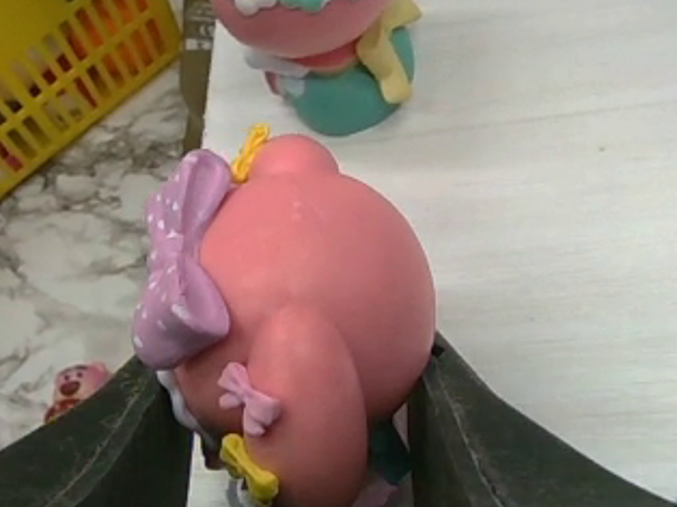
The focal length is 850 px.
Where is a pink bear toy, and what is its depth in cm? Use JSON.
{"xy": [285, 311], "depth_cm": 10.5}
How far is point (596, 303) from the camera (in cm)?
15.8
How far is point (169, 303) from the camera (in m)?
0.10
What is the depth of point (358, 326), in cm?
10.9
